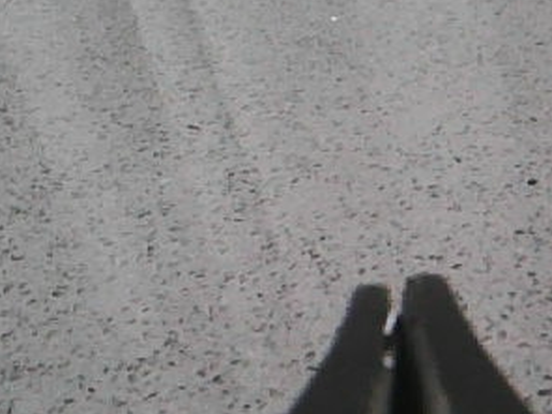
Between the spot at pixel (x=270, y=184) and the spot at pixel (x=42, y=388), the one lying at greater depth is the spot at pixel (x=270, y=184).
A string stretched from the spot at pixel (x=500, y=199) to the spot at pixel (x=42, y=388) would measure 130 mm.
The distance from the spot at pixel (x=483, y=171) to the spot at pixel (x=270, y=184) is 67 mm.
